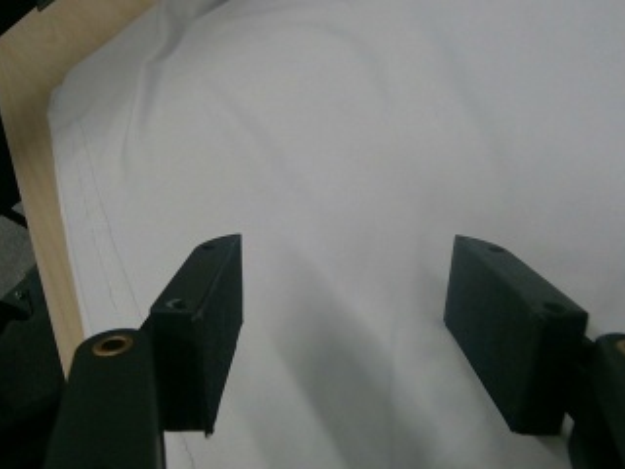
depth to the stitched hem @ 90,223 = 7.7 inches
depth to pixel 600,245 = 4.1 inches
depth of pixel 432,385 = 3.7 inches
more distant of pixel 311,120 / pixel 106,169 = pixel 106,169
